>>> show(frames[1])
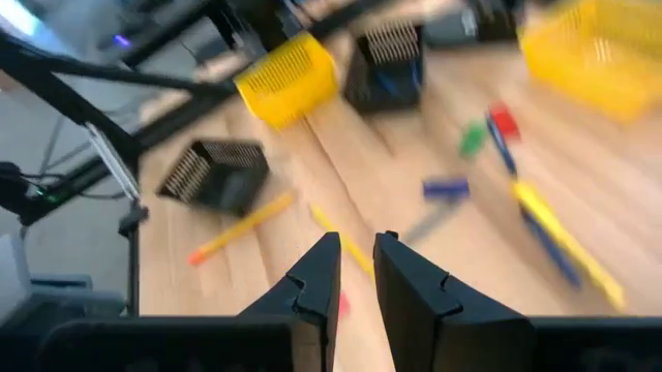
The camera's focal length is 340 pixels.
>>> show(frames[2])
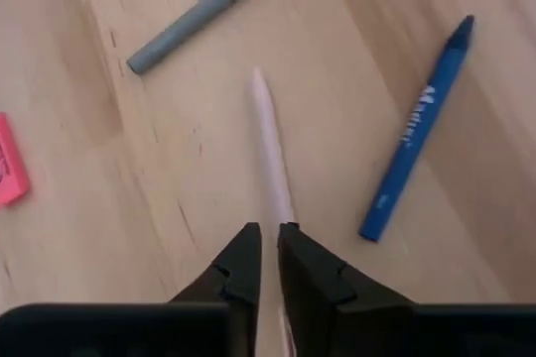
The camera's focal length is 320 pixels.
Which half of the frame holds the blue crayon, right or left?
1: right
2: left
1
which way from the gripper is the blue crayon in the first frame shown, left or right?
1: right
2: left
1
